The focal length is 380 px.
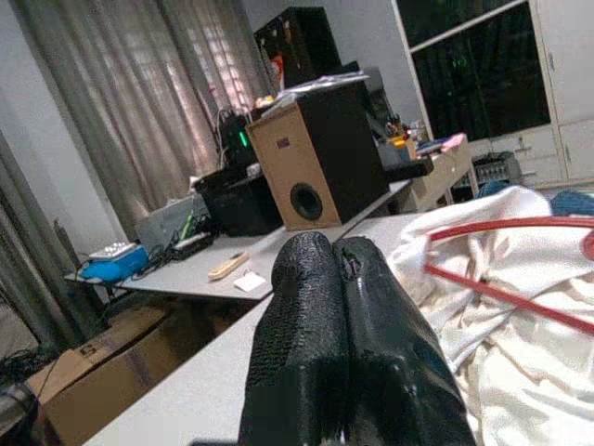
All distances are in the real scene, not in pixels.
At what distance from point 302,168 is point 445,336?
2.397 ft

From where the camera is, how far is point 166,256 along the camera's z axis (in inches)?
52.17

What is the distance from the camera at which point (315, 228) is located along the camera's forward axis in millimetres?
1056

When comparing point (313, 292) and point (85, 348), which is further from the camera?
point (85, 348)

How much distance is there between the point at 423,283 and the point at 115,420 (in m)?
0.488

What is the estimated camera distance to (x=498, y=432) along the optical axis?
236mm

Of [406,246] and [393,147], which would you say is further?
[393,147]

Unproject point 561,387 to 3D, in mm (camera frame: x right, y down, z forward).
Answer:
(169, 105, 236)

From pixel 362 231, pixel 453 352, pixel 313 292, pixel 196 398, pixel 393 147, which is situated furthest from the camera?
pixel 393 147

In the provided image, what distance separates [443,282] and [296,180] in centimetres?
72.9

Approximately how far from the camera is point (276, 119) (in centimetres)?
99.4

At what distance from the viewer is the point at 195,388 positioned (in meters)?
0.540

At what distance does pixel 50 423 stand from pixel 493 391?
46.62 inches

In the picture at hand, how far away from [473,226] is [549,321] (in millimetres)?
92

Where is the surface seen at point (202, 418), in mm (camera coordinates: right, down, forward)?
(-121, 247, 471)

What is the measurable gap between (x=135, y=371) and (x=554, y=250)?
1.184m

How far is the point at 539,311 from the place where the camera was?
0.274 metres

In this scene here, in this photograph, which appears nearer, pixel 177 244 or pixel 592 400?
pixel 592 400

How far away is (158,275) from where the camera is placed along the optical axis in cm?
119.4

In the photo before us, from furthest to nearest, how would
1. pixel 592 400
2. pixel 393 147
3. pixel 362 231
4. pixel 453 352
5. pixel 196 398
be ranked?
pixel 393 147 → pixel 362 231 → pixel 196 398 → pixel 453 352 → pixel 592 400

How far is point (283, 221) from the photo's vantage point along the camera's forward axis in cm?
113.5

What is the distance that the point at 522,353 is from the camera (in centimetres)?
26.6

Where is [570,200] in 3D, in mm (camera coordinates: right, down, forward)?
(395, -34, 536)
